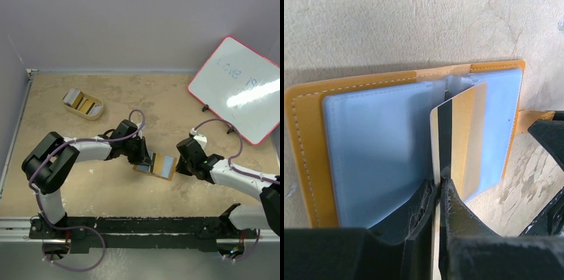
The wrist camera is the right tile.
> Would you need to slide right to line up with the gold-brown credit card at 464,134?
Yes.
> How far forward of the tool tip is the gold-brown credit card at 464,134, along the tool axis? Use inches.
1
